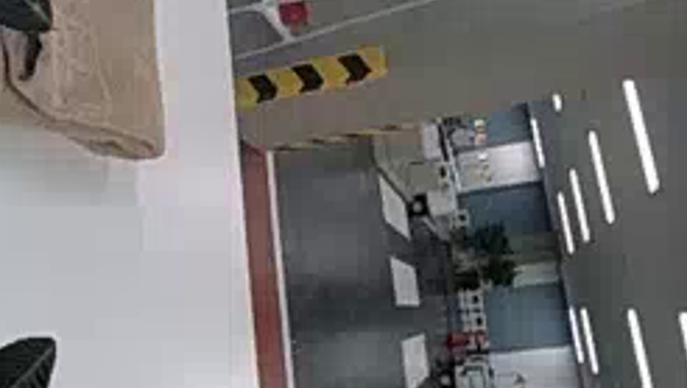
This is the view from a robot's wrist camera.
Input: For this photo, is point (x=370, y=43) or point (x=649, y=263) closer to the camera?
A: point (x=649, y=263)
B: point (x=370, y=43)
Output: B
Input: Q: distance between point (x=370, y=205) and point (x=649, y=263)?
A: 6.34 m
B: 3.22 m
Output: B
Input: What's the camera depth reading for point (x=283, y=171)?
A: 1.82 m
B: 7.38 m
C: 3.66 m
Output: C
Input: Does point (x=370, y=205) appear closer to the camera than point (x=635, y=280) in this picture?
A: Yes
B: No
Output: A
Input: What's farther from the viewpoint: point (x=557, y=375) or point (x=414, y=166)?
A: point (x=414, y=166)
B: point (x=557, y=375)
Output: B
